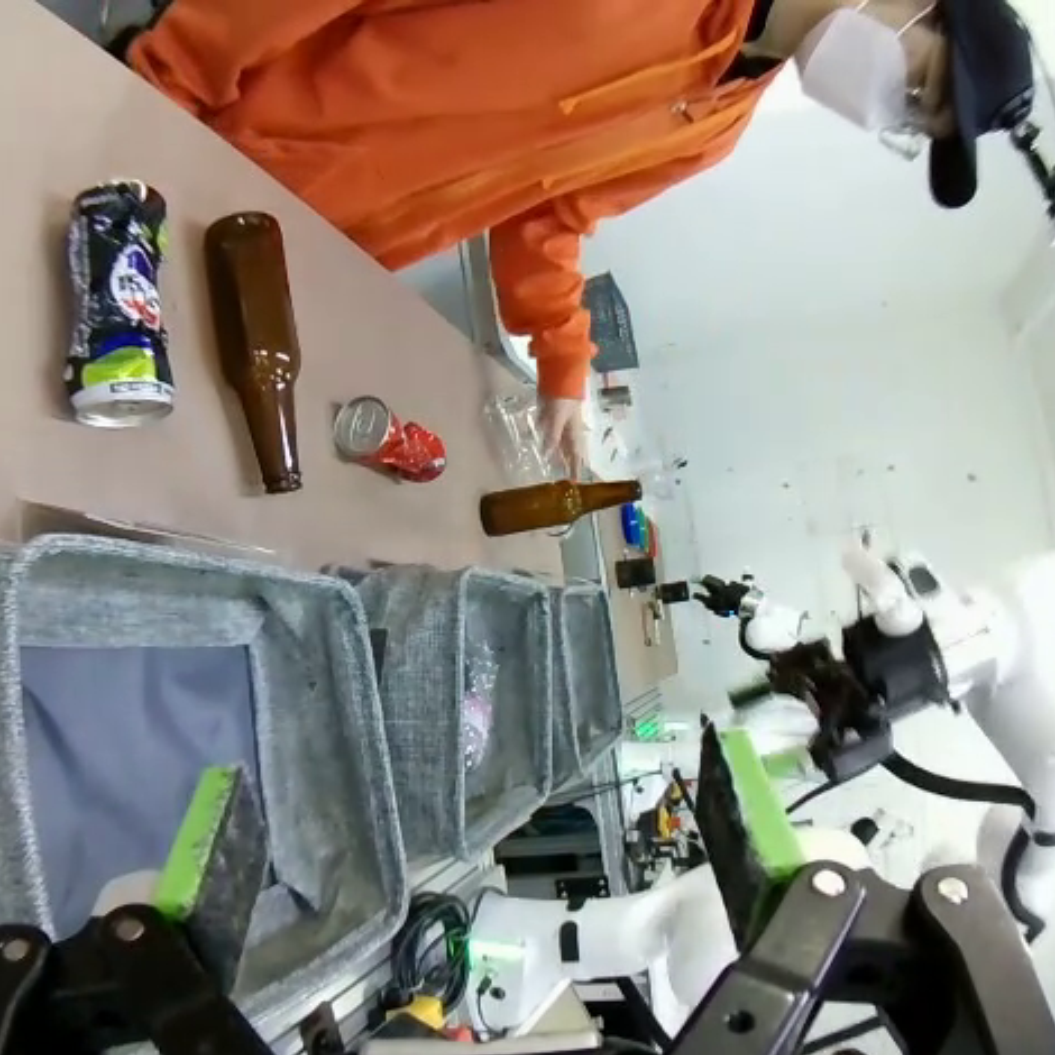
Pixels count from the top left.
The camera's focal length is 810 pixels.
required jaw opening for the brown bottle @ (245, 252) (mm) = 54
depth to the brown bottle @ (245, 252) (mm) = 510
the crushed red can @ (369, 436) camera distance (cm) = 66.5
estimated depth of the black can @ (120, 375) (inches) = 15.3
